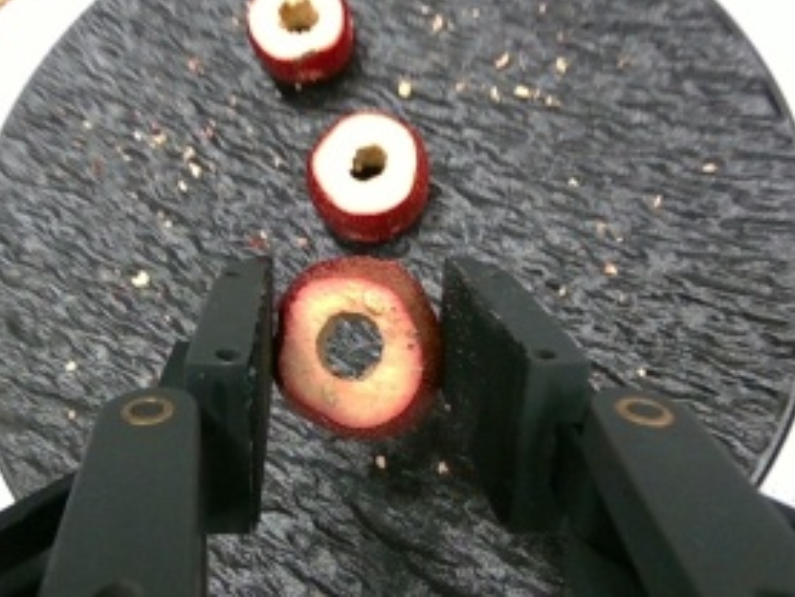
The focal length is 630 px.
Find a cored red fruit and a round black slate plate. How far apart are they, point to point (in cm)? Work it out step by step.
Cored red fruit: pixel (368, 406), depth ≈ 9.7 cm
Round black slate plate: pixel (621, 182), depth ≈ 15.0 cm
Difference across the image ≈ 7.8 cm
Depth difference = 15.0 - 9.7 = 5.3 cm
Distance = √(difference across the image² + depth difference²) = √(7.8² + 5.3²) = 9.4 cm
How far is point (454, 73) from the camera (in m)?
0.171
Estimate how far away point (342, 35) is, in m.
0.167
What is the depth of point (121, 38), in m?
0.191
